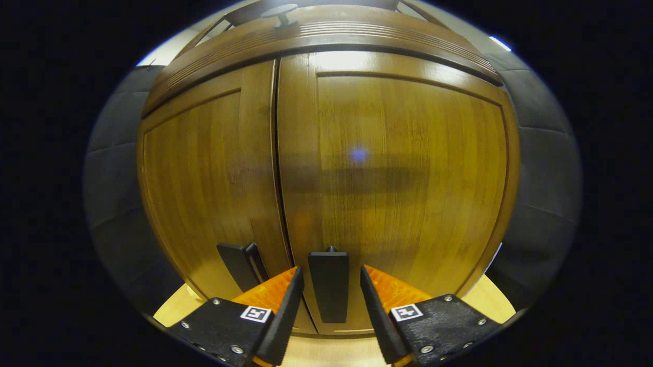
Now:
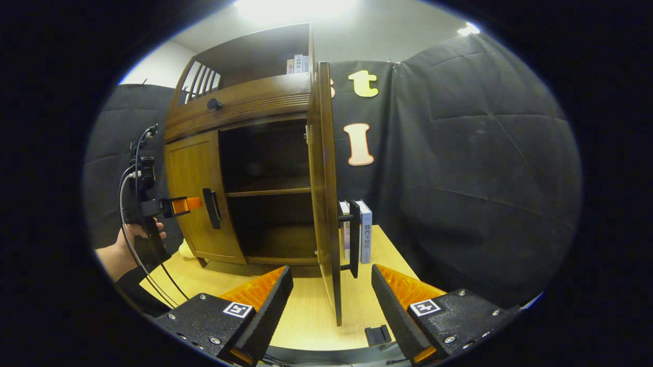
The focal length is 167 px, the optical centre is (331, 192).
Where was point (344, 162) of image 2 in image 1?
hidden
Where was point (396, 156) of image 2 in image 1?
hidden
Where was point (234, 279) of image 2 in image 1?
hidden
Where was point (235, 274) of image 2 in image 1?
hidden
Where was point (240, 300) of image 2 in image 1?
on the gripper
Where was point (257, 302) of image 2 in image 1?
on the gripper
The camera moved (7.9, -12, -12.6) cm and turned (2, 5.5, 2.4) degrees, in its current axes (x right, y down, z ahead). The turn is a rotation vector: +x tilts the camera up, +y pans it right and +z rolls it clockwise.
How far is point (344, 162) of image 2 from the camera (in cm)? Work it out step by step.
In image 1: hidden, so can't triangulate
Estimated depth ≈ 105.4 cm
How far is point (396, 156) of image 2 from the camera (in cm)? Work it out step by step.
In image 1: hidden, so can't triangulate
Estimated depth ≈ 101.3 cm
